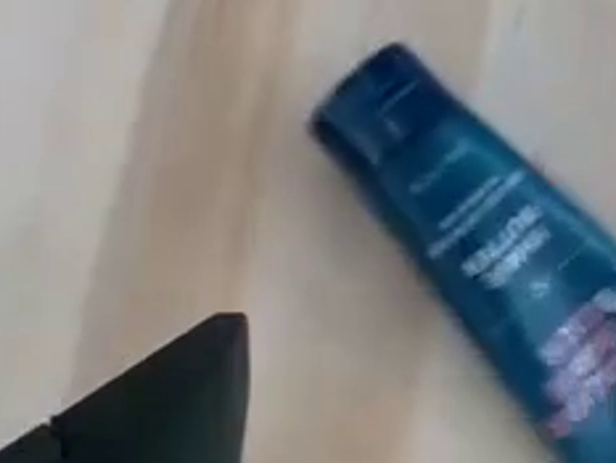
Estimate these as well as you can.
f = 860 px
Depth estimate for the tube at [500, 271], please. -> 18 centimeters
What's the distance from my viewpoint to the point at [315, 207]? -> 20 centimeters
If I'm looking through this camera, how far away is the point at [596, 326]? -> 17 centimeters
How far off is the point at [345, 181] from the point at [315, 207]? -> 1 centimeter
Tell me how far into the scene the point at [487, 350] sits, measured from the camera. -> 18 centimeters
In this picture, how far from the camera is the point at [11, 181]? -> 21 centimeters
